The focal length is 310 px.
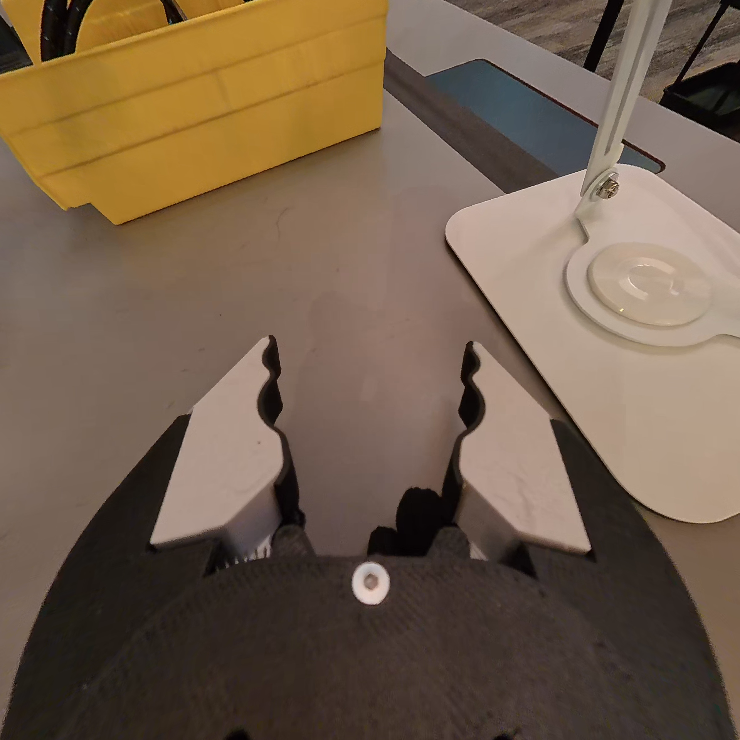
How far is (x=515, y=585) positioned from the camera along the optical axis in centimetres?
5.0

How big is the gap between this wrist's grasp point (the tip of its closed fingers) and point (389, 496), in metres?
0.078

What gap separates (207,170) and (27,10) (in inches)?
8.50

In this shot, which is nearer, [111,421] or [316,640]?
[316,640]

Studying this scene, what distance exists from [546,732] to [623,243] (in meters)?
0.246

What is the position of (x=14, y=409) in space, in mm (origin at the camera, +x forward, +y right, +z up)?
(197, -226, -25)

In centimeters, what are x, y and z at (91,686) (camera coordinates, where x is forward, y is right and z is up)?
(4.2, -3.8, -4.3)

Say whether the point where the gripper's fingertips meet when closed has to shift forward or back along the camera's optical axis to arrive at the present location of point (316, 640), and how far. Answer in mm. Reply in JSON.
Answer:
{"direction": "back", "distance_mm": 109}

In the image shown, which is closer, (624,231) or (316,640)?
(316,640)

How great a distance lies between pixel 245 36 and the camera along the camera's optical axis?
0.713 ft

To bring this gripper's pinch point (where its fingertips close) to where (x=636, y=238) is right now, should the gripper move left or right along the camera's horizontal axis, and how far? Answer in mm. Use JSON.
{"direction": "right", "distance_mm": 174}

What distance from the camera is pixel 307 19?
0.730 feet

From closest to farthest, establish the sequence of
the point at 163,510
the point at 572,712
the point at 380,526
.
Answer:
the point at 572,712
the point at 163,510
the point at 380,526

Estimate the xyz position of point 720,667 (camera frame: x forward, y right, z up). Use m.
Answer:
(0.114, 0.129, -0.109)

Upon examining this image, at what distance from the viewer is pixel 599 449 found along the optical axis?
0.149 m

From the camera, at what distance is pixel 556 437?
0.270 feet

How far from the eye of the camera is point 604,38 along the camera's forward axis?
1157mm

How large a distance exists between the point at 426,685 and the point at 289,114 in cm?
35.6

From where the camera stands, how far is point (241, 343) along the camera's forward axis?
0.671 ft

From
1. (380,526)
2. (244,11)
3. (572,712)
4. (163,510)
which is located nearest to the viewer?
(572,712)

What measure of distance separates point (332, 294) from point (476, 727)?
207 millimetres

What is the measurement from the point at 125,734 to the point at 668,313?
0.247m

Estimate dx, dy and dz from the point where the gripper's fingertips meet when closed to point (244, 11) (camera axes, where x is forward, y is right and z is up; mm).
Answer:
(54, -84, 224)

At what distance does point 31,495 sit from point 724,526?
341 mm

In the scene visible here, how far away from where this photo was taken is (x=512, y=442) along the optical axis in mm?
81

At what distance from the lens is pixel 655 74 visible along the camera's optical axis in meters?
1.566
